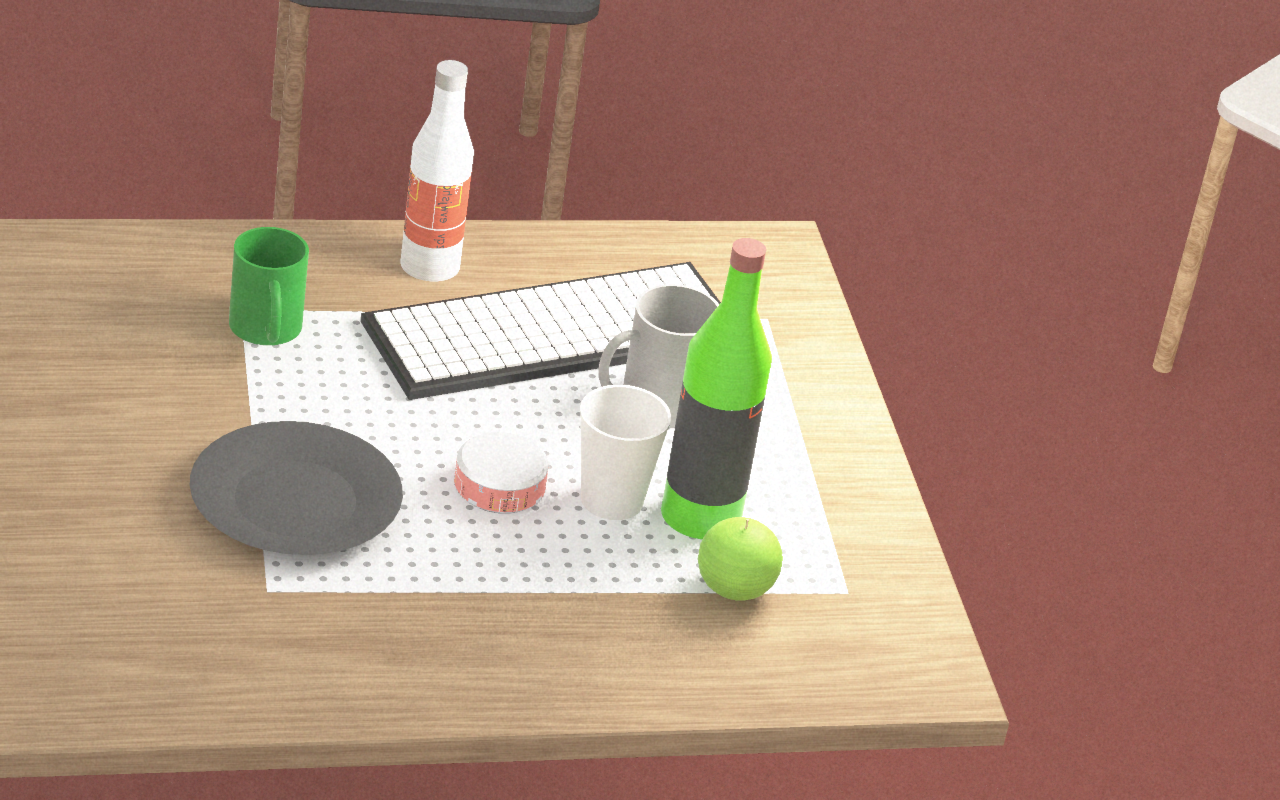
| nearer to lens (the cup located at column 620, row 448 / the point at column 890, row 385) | The cup located at column 620, row 448 |
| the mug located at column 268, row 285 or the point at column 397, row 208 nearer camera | The mug located at column 268, row 285 |
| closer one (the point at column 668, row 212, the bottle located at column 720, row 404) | The bottle located at column 720, row 404 |
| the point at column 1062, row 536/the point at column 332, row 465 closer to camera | The point at column 332, row 465 |
